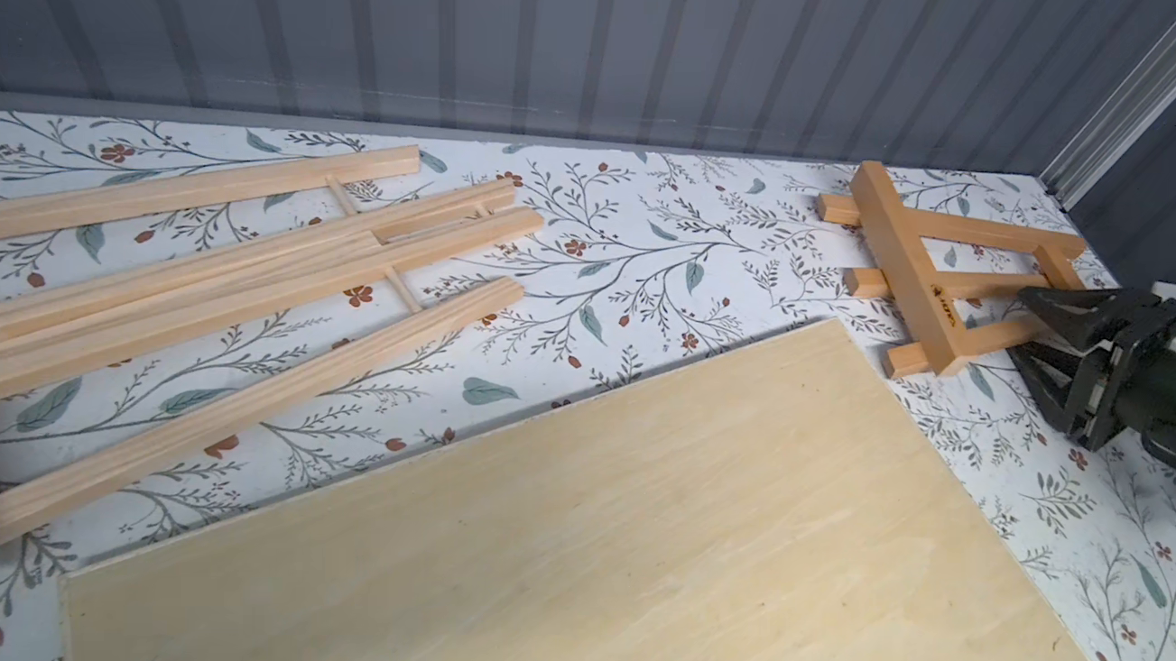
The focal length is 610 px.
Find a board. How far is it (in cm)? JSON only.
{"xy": [681, 606], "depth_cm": 31.7}
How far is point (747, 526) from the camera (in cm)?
35.4
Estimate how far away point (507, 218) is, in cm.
41.9
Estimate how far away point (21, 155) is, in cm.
35.7
